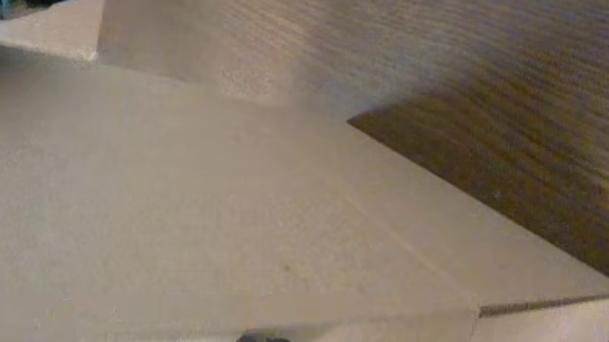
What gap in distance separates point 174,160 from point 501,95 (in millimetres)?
172

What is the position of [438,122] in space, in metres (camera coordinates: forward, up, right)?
(0.282, 0.027, 0.073)

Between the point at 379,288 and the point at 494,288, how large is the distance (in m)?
0.05

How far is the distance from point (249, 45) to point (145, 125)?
0.29 m

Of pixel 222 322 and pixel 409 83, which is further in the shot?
pixel 409 83

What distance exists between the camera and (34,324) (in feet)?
0.24

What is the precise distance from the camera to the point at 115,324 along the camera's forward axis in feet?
0.26

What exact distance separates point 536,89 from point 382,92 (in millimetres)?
98

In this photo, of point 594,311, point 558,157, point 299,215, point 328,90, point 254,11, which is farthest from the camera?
point 254,11

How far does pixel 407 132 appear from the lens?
29.8cm

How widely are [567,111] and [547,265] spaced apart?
7.3cm

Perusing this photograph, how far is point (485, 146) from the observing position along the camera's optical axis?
0.26 meters

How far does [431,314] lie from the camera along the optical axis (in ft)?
0.40

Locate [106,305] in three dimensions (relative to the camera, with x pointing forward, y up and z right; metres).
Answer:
(0.083, -0.023, -0.034)

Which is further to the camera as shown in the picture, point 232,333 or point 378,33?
point 378,33

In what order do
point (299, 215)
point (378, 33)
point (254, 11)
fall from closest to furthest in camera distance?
point (299, 215), point (378, 33), point (254, 11)

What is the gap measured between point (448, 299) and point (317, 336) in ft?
0.15

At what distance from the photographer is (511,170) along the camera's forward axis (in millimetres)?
246

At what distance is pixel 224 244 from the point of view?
11.4cm

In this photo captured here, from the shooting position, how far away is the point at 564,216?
225 mm

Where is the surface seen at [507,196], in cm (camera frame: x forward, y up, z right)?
(24.6, -1.2, 9.5)

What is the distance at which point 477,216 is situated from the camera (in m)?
0.23
